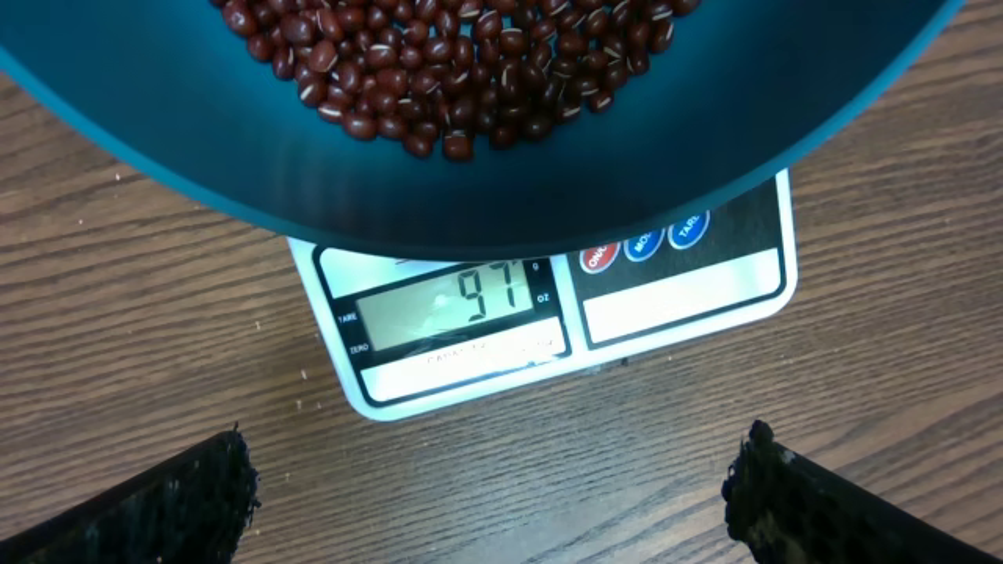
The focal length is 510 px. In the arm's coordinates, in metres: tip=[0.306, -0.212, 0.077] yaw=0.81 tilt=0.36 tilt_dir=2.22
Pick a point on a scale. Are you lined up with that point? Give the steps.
Scale: pixel (447, 331)
Spot straight below the gripper: (487, 367)
Error right in the picture ≈ -0.012 m
Error up in the picture ≈ 0.012 m
Picture right, in the arm's axes = (cos(yaw), sin(yaw)) = (cos(0.81), sin(0.81)) = (0.689, 0.724)
Picture up, in the arm's axes = (-sin(yaw), cos(yaw)) = (-0.724, 0.689)
Move = error right * picture right + error up * picture up = -0.012 * (0.689, 0.724) + 0.012 * (-0.724, 0.689) = (-0.017, 0.000) m
Goal = tip + move = (0.306, -0.212) + (-0.017, 0.000) = (0.289, -0.212) m
Length of the move = sqrt((-0.017)^2 + 0.000^2) = 0.017 m
Lined up (within 0.02 m)? 0.017 < 0.02, so yes
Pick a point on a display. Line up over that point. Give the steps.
Display: pixel (464, 298)
Spot straight below the gripper: (487, 367)
Error right in the picture ≈ -0.007 m
Error up in the picture ≈ 0.022 m
Picture right, in the arm's axes = (cos(yaw), sin(yaw)) = (cos(0.81), sin(0.81)) = (0.689, 0.724)
Picture up, in the arm's axes = (-sin(yaw), cos(yaw)) = (-0.724, 0.689)
Move = error right * picture right + error up * picture up = -0.007 * (0.689, 0.724) + 0.022 * (-0.724, 0.689) = (-0.021, 0.010) m
Goal = tip + move = (0.306, -0.212) + (-0.021, 0.010) = (0.285, -0.202) m
Length of the move = sqrt((-0.021)^2 + 0.010^2) = 0.023 m
Lined up already (within 0.02 m)? 0.023 >= 0.02, so no
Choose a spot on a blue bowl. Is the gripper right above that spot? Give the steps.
Blue bowl: pixel (137, 68)
Spot straight below the gripper: (487, 367)
Error right in the picture ≈ -0.062 m
Error up in the picture ≈ 0.069 m
Picture right, in the arm's axes = (cos(yaw), sin(yaw)) = (cos(0.81), sin(0.81)) = (0.689, 0.724)
Picture up, in the arm's axes = (-sin(yaw), cos(yaw)) = (-0.724, 0.689)
Move = error right * picture right + error up * picture up = -0.062 * (0.689, 0.724) + 0.069 * (-0.724, 0.689) = (-0.093, 0.003) m
Goal = tip + move = (0.306, -0.212) + (-0.093, 0.003) = (0.213, -0.209) m
Length of the move = sqrt((-0.093)^2 + 0.003^2) = 0.093 m
Lined up (within 0.02 m)? 0.093 >= 0.02, so no
